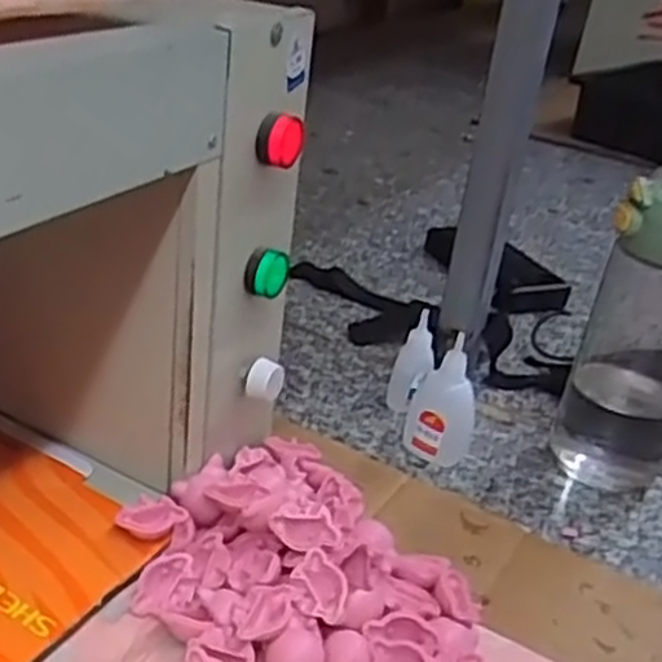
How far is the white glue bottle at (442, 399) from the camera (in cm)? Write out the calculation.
Edges: (462, 332), (430, 463)
Physical size ≈ 9.3 cm
Size in the image = sqrt((462 - 430)^2 + (463 - 332)^2) = 135 px
Focal length ≈ 910 px
Distance = focal length * physical size / size in the image = 910 * 9.3 / 135 = 62.7 cm
